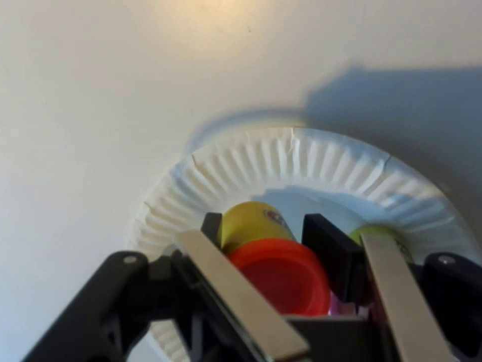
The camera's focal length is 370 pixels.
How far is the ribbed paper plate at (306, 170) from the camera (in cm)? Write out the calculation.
Actual size ≈ 16.7 cm
Edge pixels: (151, 192), (445, 196)
Apparent size = √((445 − 151)² + (196 − 192)²) = 294 px
Distance = focal length × actual size / apparent size = 370 × 16.7 / 294 = 21.0 cm
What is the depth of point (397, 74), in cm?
19.2
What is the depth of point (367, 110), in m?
0.202
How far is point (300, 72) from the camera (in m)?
0.204
